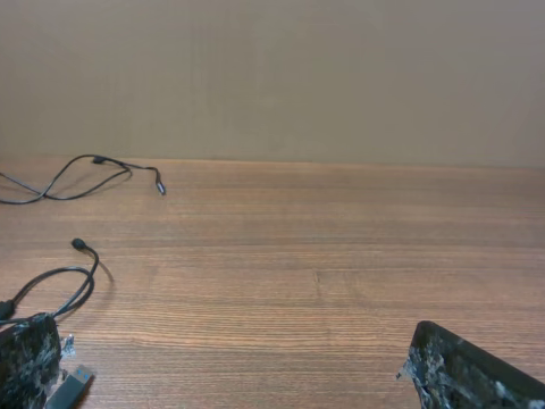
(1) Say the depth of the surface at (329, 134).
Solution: 609 millimetres
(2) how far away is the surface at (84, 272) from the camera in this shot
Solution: 353 millimetres
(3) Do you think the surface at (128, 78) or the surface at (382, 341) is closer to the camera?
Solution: the surface at (382, 341)
